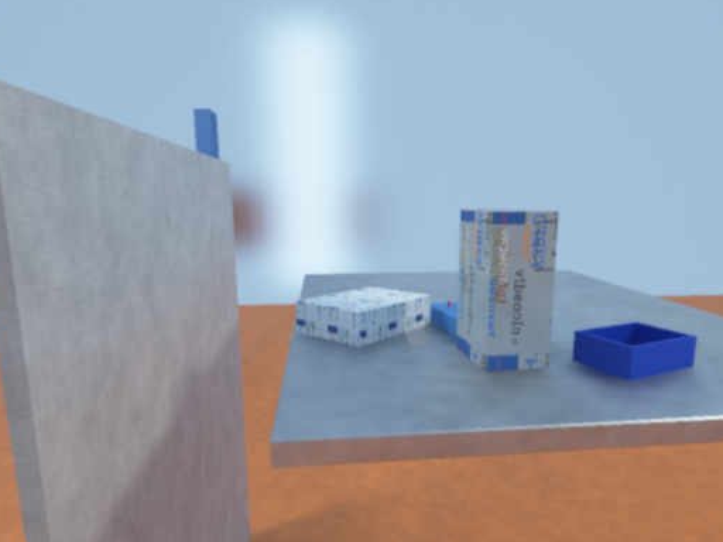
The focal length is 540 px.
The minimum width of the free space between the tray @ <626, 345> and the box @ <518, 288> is 47 millimeters.
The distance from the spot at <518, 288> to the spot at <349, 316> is 256 millimeters.
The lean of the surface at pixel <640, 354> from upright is 1 deg.
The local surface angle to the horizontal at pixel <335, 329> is 90 deg.
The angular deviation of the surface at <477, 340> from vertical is 0 deg.
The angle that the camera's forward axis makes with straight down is 82 deg.
